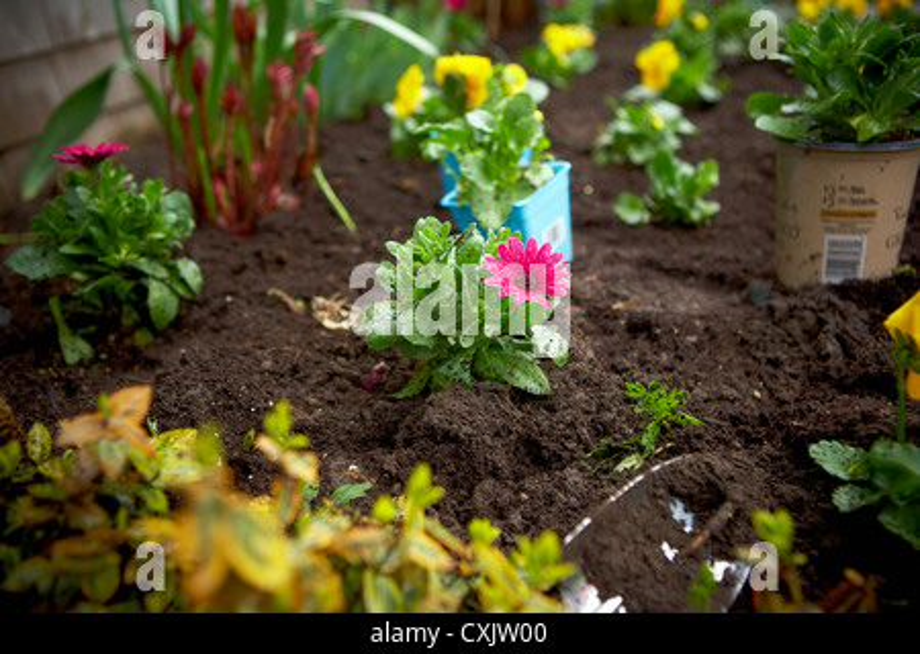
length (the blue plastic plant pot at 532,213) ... 112 mm.
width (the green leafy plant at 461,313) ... 144 mm.
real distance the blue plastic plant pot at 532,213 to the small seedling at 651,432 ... 245 mm.
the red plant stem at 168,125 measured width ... 10 mm.
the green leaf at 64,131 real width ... 33 mm.
